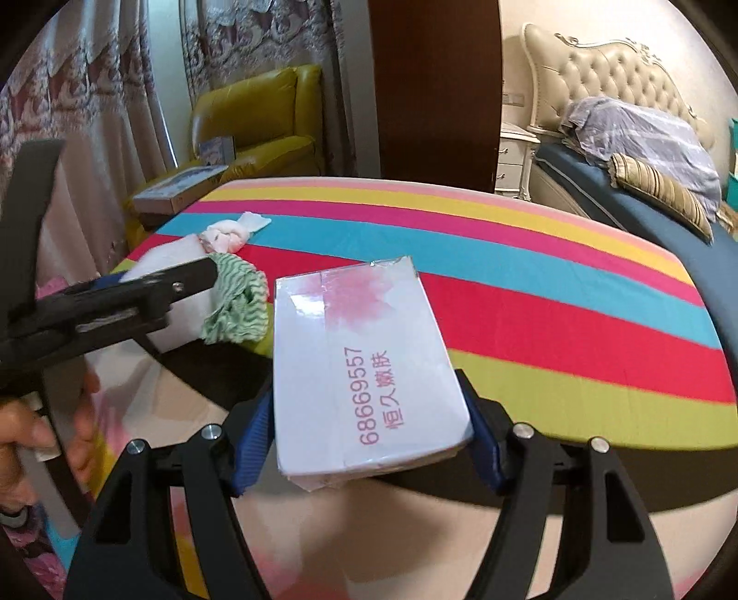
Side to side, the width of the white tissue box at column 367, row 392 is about six centimetres.
